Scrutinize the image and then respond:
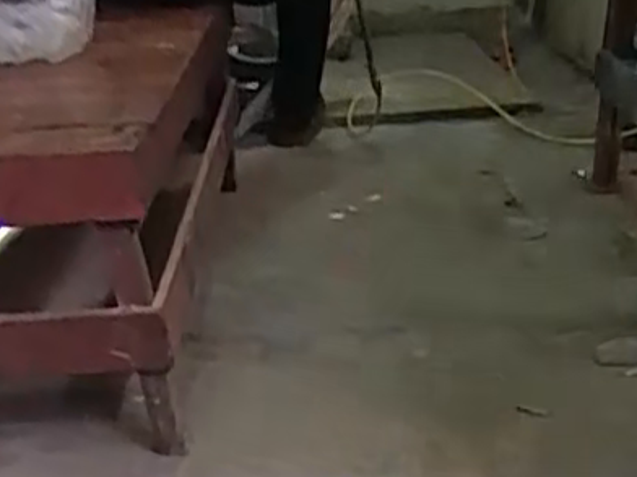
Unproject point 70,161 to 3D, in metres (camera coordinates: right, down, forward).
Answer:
(-0.251, -0.077, 1.038)

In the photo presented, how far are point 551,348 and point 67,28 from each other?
847 millimetres

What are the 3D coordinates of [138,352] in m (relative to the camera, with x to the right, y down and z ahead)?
(-0.208, 0.135, 1.158)

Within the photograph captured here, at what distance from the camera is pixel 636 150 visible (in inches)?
81.76

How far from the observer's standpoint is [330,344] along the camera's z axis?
4.874 feet

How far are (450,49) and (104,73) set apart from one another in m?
1.648

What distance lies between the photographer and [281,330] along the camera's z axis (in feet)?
5.078

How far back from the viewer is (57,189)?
104.3 cm

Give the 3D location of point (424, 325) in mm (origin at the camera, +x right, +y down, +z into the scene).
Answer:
(170, 139, 1551)

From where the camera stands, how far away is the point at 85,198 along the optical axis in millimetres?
1033

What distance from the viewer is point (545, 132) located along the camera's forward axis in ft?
7.558

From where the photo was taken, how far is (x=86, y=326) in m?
1.145

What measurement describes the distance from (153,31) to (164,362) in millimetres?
589

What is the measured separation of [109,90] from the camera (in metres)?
1.288

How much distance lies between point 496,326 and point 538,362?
0.300 feet

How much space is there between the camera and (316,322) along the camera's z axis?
1.569m
